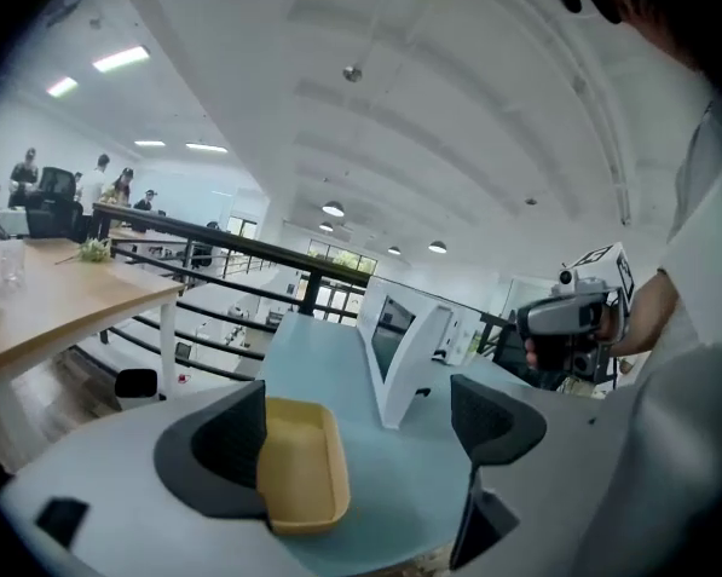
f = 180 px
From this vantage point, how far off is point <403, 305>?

Roughly 0.39 metres

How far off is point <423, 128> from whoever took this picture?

Roughly 2.50 metres

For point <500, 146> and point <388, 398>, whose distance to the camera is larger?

Point <500, 146>

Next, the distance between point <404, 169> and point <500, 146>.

Roughly 2.15 metres

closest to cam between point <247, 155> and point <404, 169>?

Point <247, 155>

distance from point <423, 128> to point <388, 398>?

Roughly 3.81 metres

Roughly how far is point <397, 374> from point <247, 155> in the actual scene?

Roughly 3.50 metres

